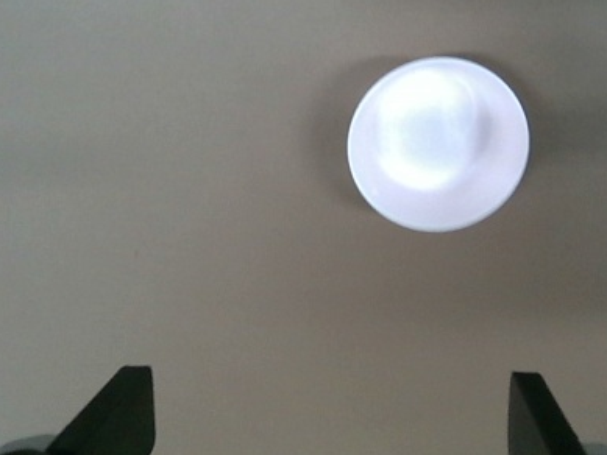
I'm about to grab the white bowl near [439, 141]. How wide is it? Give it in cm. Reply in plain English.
The white bowl near [439, 141] measures 12.1 cm across.
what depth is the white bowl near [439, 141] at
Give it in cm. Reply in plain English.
The depth of the white bowl near [439, 141] is 42.9 cm.
